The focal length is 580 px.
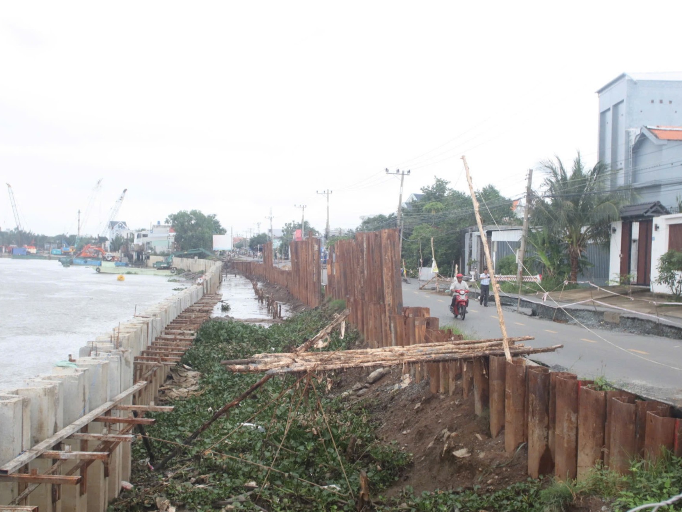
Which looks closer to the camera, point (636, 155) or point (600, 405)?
point (600, 405)

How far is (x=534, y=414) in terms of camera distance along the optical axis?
563 centimetres

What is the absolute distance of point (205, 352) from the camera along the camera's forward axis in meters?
15.7

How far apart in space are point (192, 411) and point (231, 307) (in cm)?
2306

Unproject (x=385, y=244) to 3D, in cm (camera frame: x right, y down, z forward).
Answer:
(98, -25, 1276)

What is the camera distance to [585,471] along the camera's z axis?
495cm

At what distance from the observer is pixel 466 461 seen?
6.16 m

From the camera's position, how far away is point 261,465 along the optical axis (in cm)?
661

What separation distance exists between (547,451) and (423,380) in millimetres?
3420

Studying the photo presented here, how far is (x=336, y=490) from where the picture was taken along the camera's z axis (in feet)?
21.0

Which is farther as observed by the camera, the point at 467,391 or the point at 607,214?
the point at 607,214

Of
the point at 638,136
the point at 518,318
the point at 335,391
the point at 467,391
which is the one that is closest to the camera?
the point at 467,391

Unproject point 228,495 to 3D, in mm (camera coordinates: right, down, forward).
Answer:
(-1271, 2705, 6558)

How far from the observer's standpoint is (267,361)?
19.5 ft

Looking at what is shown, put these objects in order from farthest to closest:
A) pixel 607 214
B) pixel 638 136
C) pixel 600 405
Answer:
pixel 638 136 > pixel 607 214 > pixel 600 405

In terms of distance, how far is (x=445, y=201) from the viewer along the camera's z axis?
186 ft

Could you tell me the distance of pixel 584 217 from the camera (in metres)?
27.3

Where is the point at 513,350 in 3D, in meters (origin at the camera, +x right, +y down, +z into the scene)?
(1.98, 1.08, 6.68)

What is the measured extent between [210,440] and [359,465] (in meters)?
2.43

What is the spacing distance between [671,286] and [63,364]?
18.7 meters

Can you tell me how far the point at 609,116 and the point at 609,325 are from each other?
28236 millimetres

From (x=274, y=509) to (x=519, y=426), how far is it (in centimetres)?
267

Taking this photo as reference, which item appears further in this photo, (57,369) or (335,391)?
(335,391)
